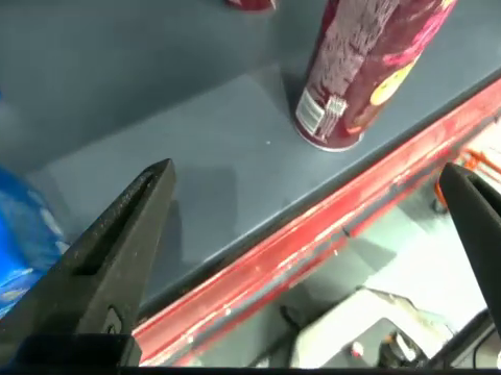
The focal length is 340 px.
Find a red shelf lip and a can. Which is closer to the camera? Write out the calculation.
Red shelf lip: at (166, 333), depth ≈ 23.5 cm
Can: at (377, 34), depth ≈ 17.2 cm
Compare the depths: 17.2 < 23.5
Closer: can
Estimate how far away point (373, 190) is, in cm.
31.3
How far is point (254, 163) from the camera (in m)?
0.271
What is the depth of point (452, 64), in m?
0.351
